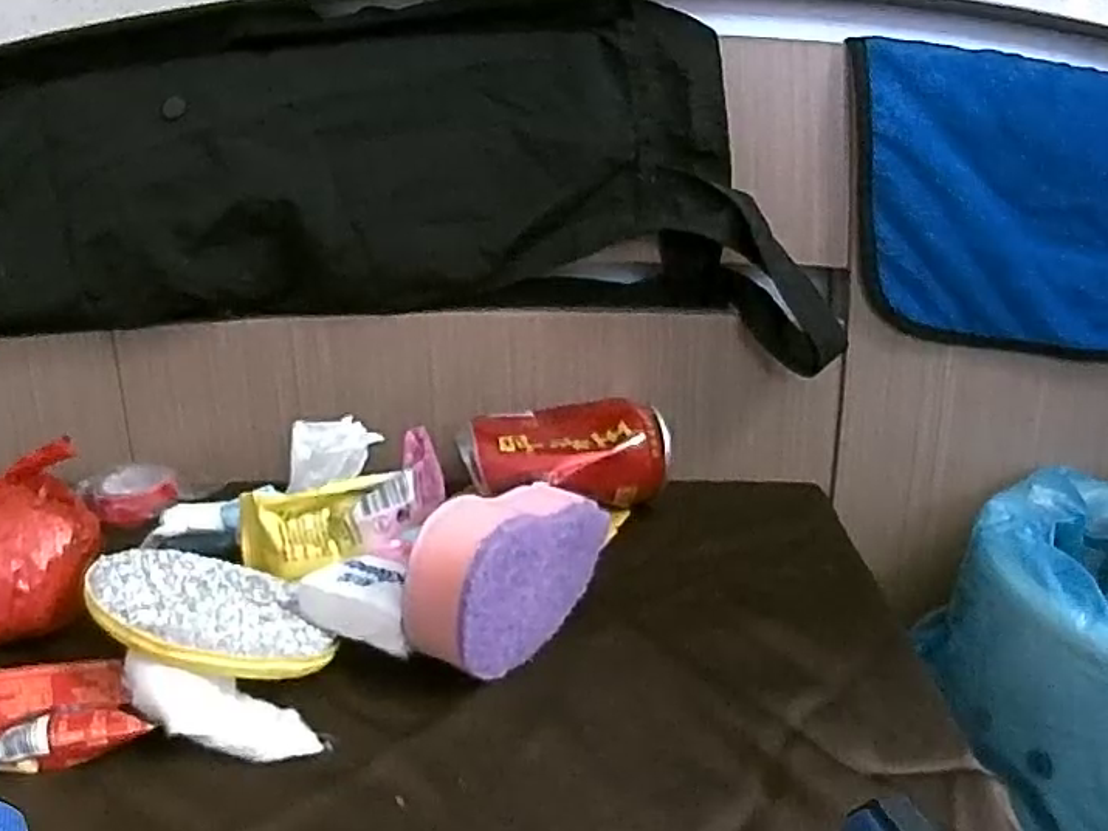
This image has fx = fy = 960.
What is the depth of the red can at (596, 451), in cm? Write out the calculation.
True size ~ 10.4 cm
Endpoints: (471, 434), (668, 462)
Size in the image = sqrt((668 - 471)**2 + (462 - 434)**2) = 199 px
Distance = focal length * true size / size in the image = 960 * 10.4 / 199 = 50.2 cm
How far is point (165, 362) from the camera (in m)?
0.563
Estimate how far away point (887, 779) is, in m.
0.295
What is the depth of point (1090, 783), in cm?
35.2
